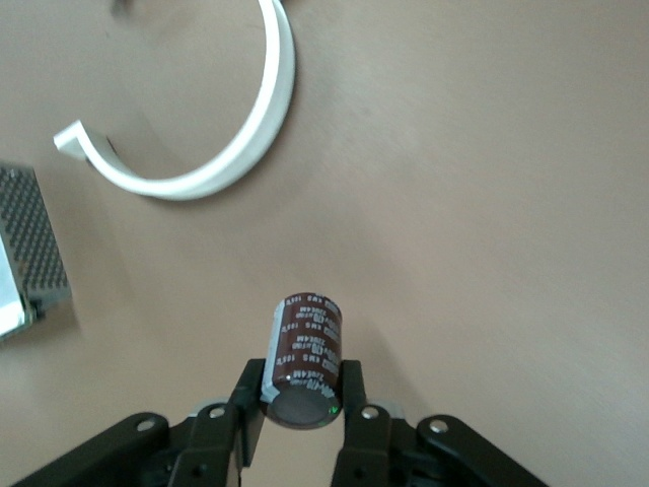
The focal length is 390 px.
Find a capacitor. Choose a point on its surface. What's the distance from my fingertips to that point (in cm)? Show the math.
Where the fingertips would meet: at (303, 396), depth: about 16.4 cm
Capacitor: at (302, 360), depth: about 13.6 cm
Forward = object depth - fingertip depth = 13.6 - 16.4 = -2.8 cm
Right of the fingertips: about 0.2 cm
Down from the fingertips: about -2.3 cm
Total distance = sqrt(forward^2 + right^2 + down^2) = sqrt((-2.8)^2 + 0.2^2 + (-2.3)^2) = 3.6 cm
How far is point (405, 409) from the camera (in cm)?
22.6
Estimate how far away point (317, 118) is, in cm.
24.1
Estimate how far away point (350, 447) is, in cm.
9.5
